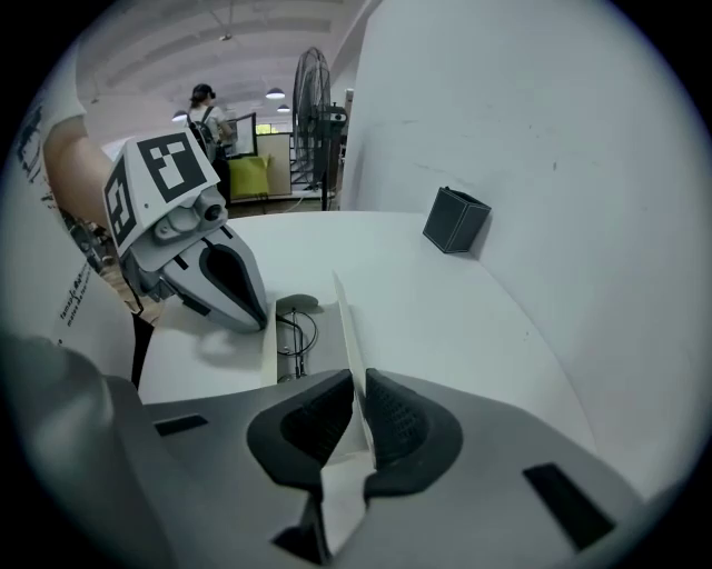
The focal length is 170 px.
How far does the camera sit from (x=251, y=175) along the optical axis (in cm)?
140.4

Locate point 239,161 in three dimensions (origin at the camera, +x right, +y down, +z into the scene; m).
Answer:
(-1.171, -1.220, 1.261)

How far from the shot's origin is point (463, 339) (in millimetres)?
215

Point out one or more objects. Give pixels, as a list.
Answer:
- raised lid (346,323)

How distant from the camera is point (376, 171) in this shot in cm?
82.1

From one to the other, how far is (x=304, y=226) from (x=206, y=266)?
10.77 inches

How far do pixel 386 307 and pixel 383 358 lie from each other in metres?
0.076

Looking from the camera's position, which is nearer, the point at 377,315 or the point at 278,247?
the point at 377,315

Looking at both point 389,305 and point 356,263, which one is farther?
point 356,263

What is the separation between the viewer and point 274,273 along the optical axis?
0.843 feet

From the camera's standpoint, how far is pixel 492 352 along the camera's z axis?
201mm

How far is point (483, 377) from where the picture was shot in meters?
0.176

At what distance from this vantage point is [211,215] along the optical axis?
122 mm

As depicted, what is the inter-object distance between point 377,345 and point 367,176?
41.23 inches

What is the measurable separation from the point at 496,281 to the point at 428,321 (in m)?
0.244

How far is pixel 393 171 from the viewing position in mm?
673

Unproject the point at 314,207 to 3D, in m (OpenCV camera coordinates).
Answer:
(-0.589, -1.052, 2.165)

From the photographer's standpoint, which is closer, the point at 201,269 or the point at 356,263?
the point at 201,269
